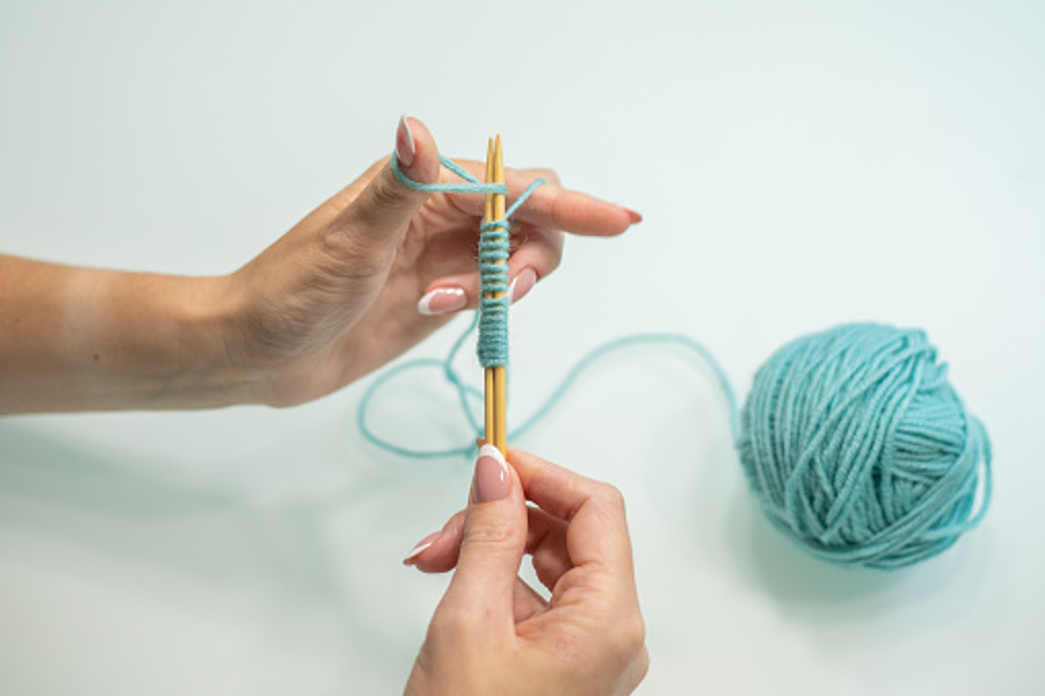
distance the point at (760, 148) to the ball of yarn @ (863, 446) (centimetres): 21.8
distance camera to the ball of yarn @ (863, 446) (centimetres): 52.5
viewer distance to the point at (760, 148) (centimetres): 66.4
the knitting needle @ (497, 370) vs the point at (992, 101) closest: knitting needle @ (497, 370)
